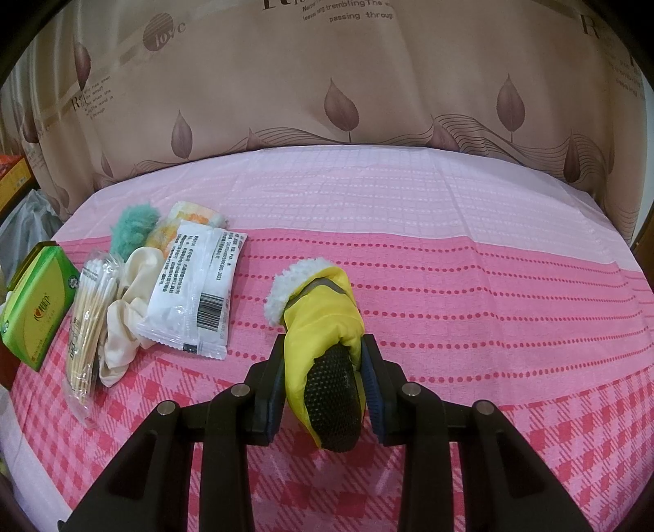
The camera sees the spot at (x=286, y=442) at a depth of 10.2cm.
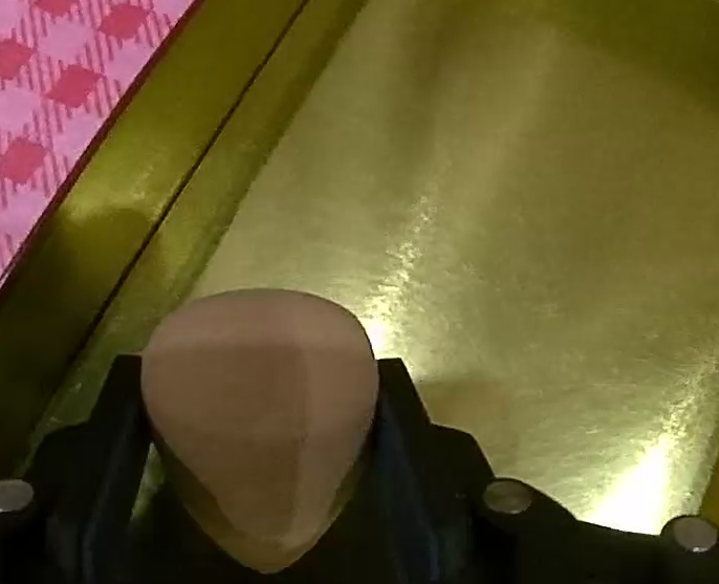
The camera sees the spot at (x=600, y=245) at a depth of 15.8cm.
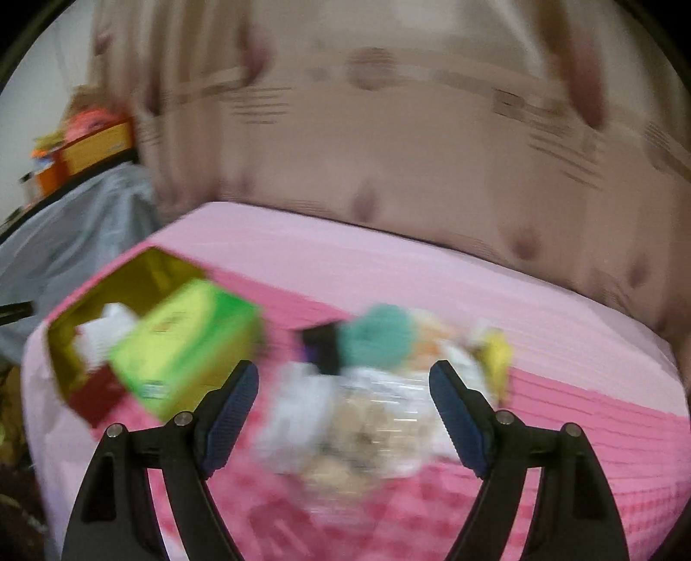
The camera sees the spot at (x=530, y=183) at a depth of 29.2cm.
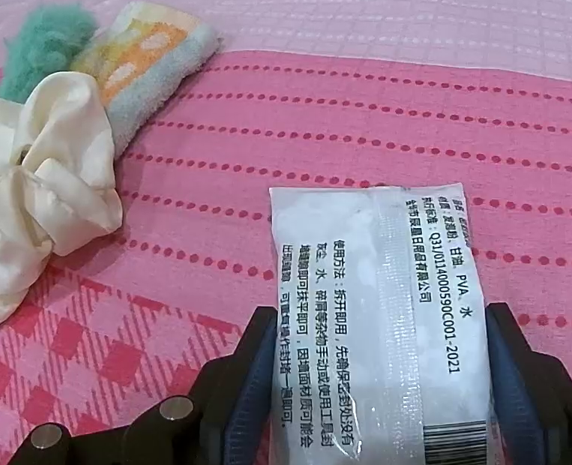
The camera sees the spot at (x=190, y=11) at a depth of 26.9cm.
